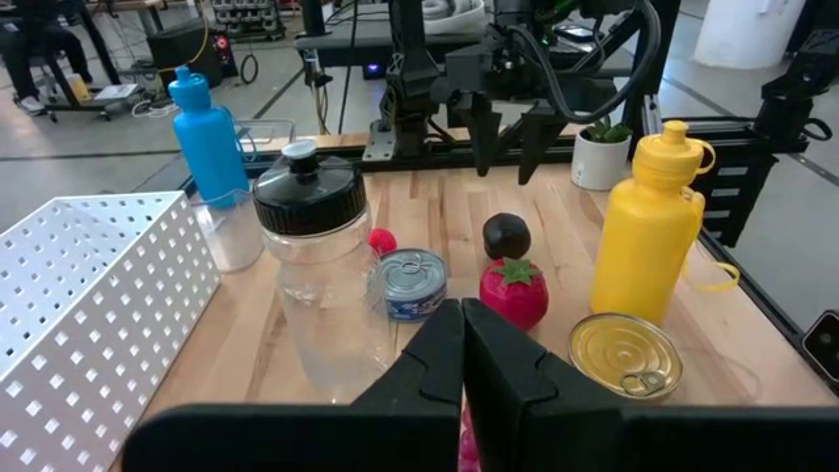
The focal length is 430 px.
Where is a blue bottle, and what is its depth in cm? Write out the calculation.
Pixel: (202, 125)
Edge pixels: (179, 67), (234, 203)
Span in pixels = √((234 - 179)² + (203 - 67)²) = 147 px
Real span ≈ 19.7 cm
Distance from the camera = focal length · real span / span in pixels = 430 · 19.7 / 147 = 57.6 cm
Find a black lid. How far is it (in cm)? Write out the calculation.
Pixel: (310, 198)
Edge pixels: (255, 196), (362, 177)
Span in pixels = √((362 - 255)² + (196 - 177)²) = 109 px
Real span ≈ 6.3 cm
Distance from the camera = focal length · real span / span in pixels = 430 · 6.3 / 109 = 24.9 cm
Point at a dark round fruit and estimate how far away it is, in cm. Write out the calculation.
Pixel: (505, 230)
Edge pixels: (483, 236), (530, 236)
Span in pixels = 530 - 483 = 47 px
Real span ≈ 5.3 cm
Distance from the camera = focal length · real span / span in pixels = 430 · 5.3 / 47 = 48.5 cm
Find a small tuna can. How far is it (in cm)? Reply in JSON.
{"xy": [412, 266], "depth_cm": 45.8}
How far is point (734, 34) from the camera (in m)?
3.562
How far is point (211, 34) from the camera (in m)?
4.229
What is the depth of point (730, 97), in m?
3.198
